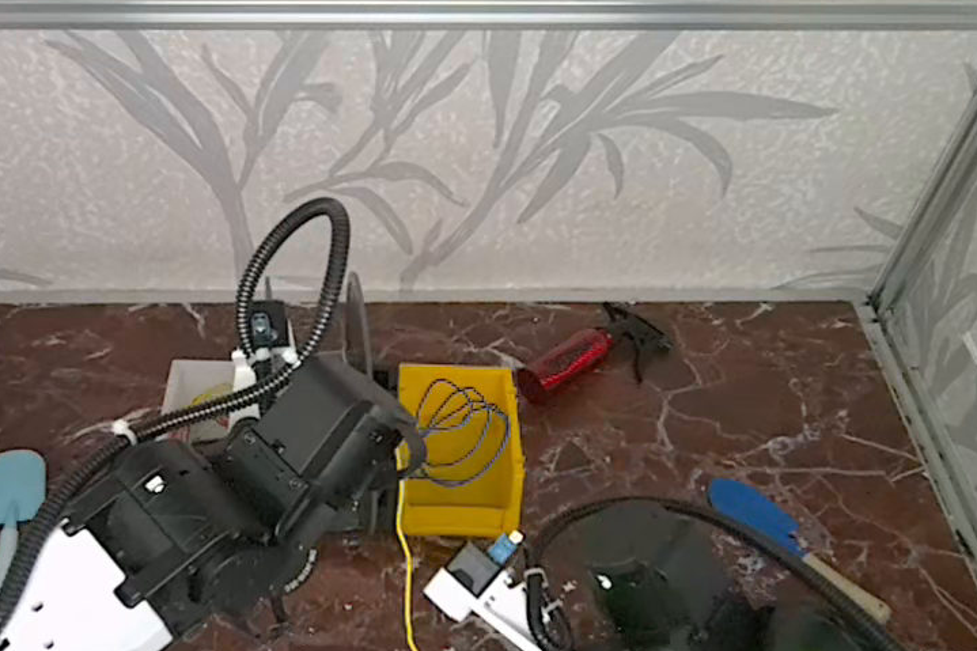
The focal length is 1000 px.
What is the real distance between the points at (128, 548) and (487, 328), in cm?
82.0
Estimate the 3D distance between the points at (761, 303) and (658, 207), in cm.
18.6
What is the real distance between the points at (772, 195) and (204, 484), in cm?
93.3
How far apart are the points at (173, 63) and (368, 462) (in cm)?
67.1
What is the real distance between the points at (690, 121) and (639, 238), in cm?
17.0
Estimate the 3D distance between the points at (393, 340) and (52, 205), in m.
0.432
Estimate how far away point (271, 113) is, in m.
1.086
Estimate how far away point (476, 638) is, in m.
0.951
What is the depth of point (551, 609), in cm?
63.2
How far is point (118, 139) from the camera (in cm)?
110.8
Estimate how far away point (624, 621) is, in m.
0.579
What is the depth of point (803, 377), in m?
1.166
